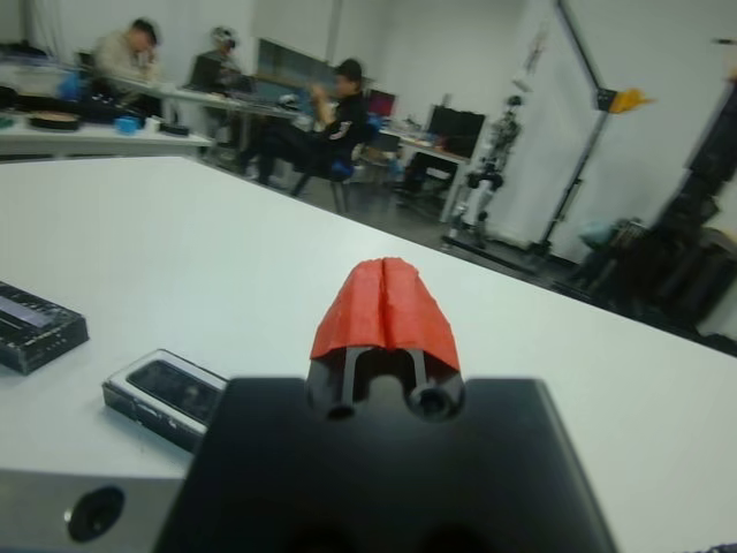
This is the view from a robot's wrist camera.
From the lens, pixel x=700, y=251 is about 2.3 metres away.
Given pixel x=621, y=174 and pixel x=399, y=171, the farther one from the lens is pixel x=399, y=171.
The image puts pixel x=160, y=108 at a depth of 2.7 metres.
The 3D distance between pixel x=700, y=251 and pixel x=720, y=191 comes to 1.2 metres.
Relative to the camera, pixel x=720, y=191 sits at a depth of 1.4 metres.
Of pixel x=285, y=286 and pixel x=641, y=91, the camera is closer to pixel x=285, y=286.
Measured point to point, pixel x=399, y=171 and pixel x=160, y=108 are 2.5 metres apart.
